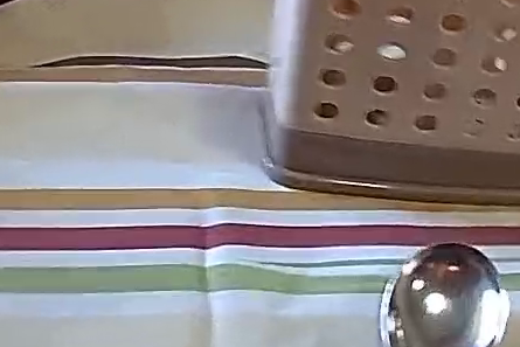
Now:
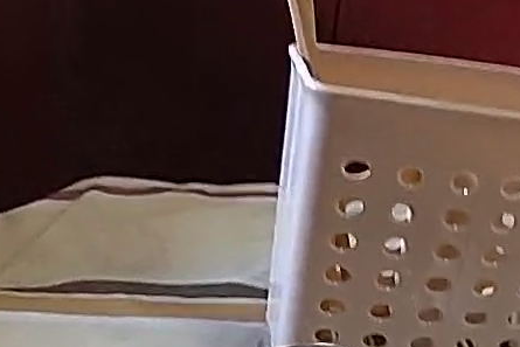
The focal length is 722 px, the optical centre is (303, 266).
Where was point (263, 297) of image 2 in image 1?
[265, 66]
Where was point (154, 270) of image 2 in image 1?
[152, 46]
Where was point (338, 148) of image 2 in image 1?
out of view
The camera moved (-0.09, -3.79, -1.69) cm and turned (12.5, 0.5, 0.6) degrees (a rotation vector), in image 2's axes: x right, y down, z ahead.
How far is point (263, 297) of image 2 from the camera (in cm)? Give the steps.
In image 1: (265, 66)
Lens distortion: too large to triangulate
Depth by eye ≈ 39.0 cm
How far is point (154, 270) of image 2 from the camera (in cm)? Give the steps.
In image 1: (152, 46)
Lens distortion: too large to triangulate
Depth by eye ≈ 40.7 cm
